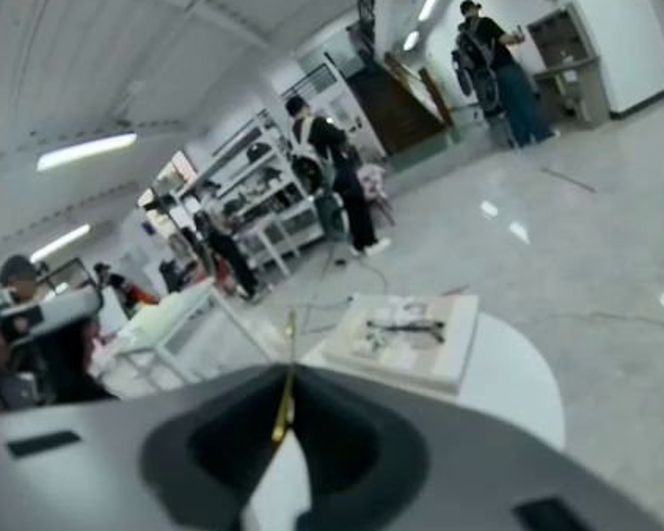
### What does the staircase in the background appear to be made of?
The staircase appears to be made of brown wood.

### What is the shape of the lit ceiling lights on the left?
Long and straight, like bars.

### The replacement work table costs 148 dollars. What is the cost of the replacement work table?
148 dollars.

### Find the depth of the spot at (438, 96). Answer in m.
About 3.80 meters.

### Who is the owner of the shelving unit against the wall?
The photo cannot show that.

